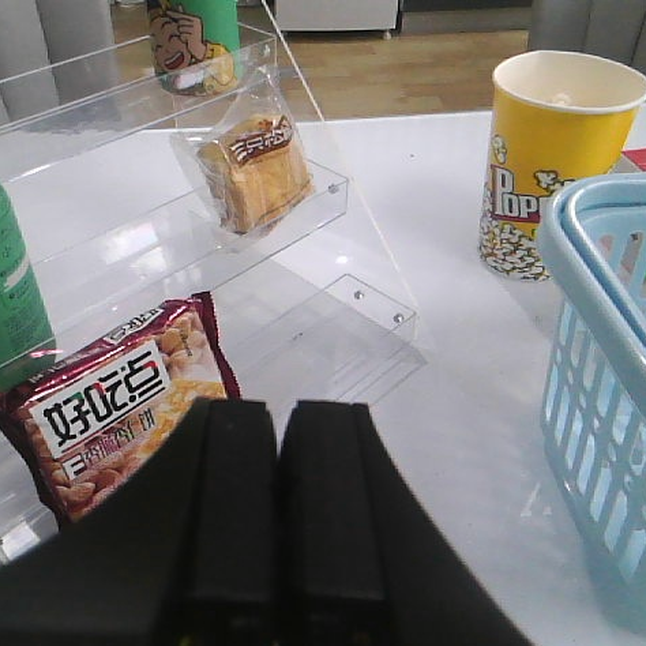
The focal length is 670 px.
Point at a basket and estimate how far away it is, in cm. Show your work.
Location: (627, 241)
Edge pixels: (626, 175), (626, 626)
Span in the image = 626 − 175 = 451 px
True span ≈ 26.2 cm
Distance from the camera = focal length × true span ÷ span in the image = 670 × 26.2 ÷ 451 = 38.9 cm
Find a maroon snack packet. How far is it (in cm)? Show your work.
Location: (87, 419)
Edge pixels: (27, 464), (218, 346)
Span in the image = √((218 − 27)² + (464 − 346)²) = 225 px
True span ≈ 13.3 cm
Distance from the camera = focal length × true span ÷ span in the image = 670 × 13.3 ÷ 225 = 39.6 cm
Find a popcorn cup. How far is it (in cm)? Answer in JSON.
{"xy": [563, 150], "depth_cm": 52.8}
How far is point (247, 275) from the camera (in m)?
0.644
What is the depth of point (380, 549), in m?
0.078
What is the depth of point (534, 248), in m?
0.600
